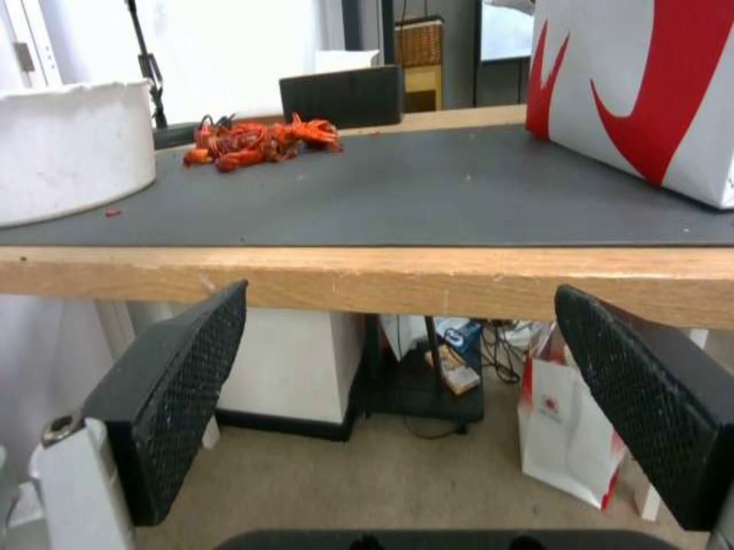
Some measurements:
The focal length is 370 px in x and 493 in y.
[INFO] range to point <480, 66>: 234.1 centimetres
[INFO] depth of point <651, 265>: 18.8 centimetres
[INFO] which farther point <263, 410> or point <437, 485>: point <263, 410>
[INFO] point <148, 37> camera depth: 92.3 centimetres
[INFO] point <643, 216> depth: 23.3 centimetres
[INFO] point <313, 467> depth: 112.2 centimetres
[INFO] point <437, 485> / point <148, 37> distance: 117.0 centimetres
